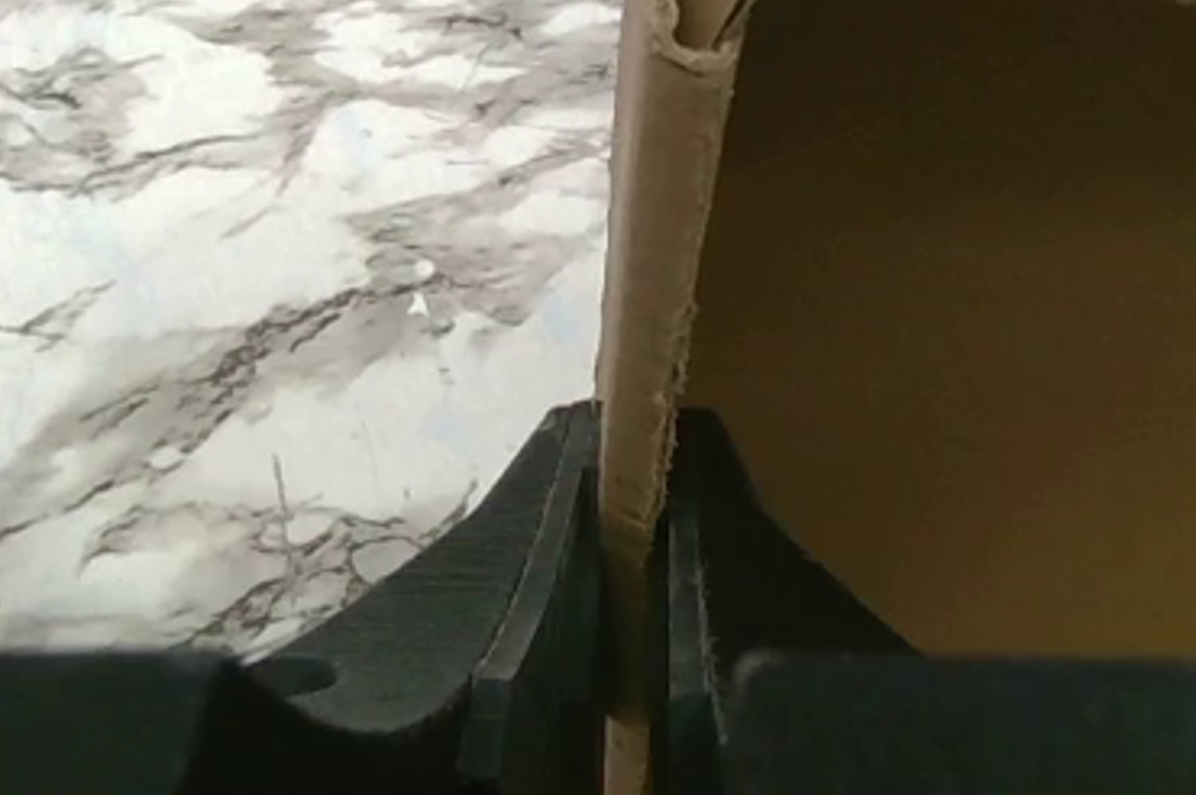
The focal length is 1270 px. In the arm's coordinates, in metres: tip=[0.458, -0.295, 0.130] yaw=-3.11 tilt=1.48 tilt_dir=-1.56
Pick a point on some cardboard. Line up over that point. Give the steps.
Cardboard: pixel (1178, 247)
Where the gripper would land: (638, 437)
Gap right in the image ≈ 0.074 m
Gap up in the image ≈ 0.033 m
Image right, in the arm's axes = (cos(yaw), sin(yaw)) = (cos(-3.11), sin(-3.11)) = (-1.000, -0.032)
Image up, in the arm's axes = (-sin(yaw), cos(yaw)) = (0.032, -1.000)
Move = gap right · image right + gap up · image up = 0.074 · (-1.000, -0.032) + 0.033 · (0.032, -1.000) = (-0.073, -0.035) m
Target = tip + move = (0.458, -0.295) + (-0.073, -0.035) = (0.385, -0.330) m
Length of the move = √((-0.073)² + (-0.035)²) = 0.081 m
Already lined up (within 0.02 m)? 0.081 ≥ 0.02, so no
